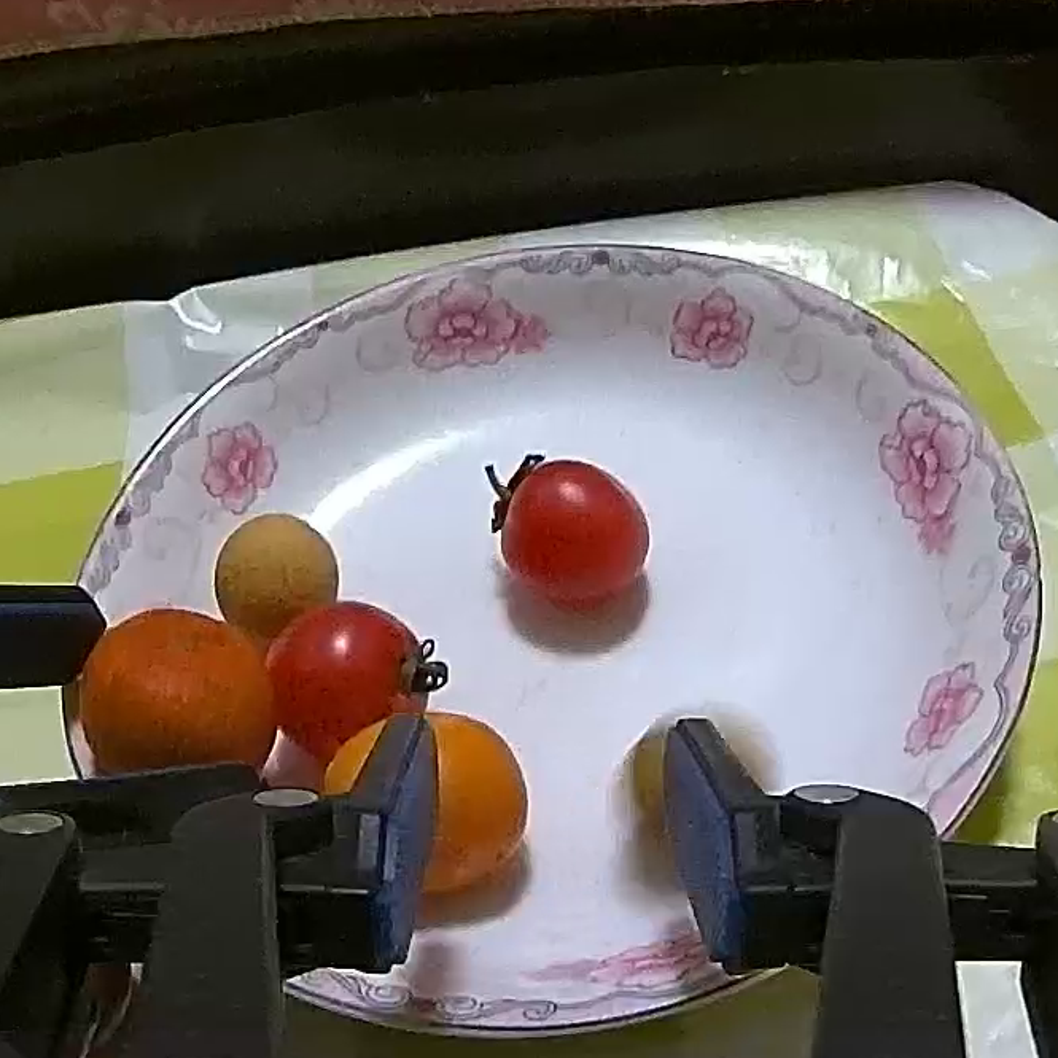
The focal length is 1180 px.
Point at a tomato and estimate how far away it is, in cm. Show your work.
Location: (568, 527)
Edge pixels: (550, 461), (595, 605)
Size in pixels = sqrt((595 - 550)**2 + (605 - 461)**2) = 151 px
Actual size ~ 2.9 cm
Distance from the camera = focal length * actual size / size in pixels = 1180 * 2.9 / 151 = 22.7 cm
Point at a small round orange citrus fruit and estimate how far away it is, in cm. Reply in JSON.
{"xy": [171, 691], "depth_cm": 18.1}
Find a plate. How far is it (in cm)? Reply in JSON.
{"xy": [844, 576], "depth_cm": 22.8}
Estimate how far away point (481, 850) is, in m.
0.18
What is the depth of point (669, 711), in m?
0.22
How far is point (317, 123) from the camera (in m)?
0.31
